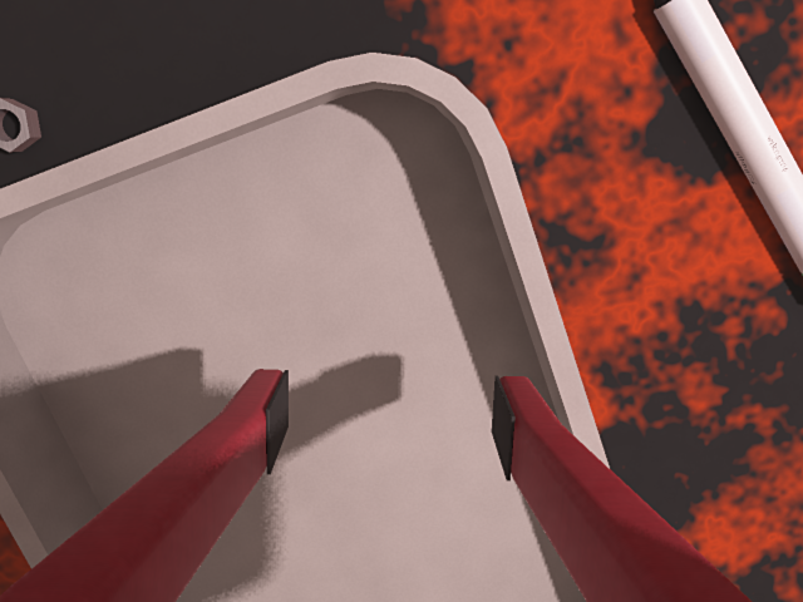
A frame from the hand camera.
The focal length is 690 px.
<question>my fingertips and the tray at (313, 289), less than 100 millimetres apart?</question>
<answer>yes</answer>
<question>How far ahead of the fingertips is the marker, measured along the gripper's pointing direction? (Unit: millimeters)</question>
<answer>40 millimetres</answer>
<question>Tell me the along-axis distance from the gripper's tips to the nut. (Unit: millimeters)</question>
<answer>46 millimetres</answer>
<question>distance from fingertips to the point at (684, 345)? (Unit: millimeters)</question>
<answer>106 millimetres</answer>
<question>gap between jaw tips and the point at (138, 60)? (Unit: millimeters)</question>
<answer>121 millimetres</answer>
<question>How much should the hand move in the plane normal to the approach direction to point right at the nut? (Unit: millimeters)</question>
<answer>left 103 millimetres, up 65 millimetres</answer>
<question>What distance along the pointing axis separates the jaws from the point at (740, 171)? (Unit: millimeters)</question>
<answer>52 millimetres</answer>
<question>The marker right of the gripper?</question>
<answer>yes</answer>
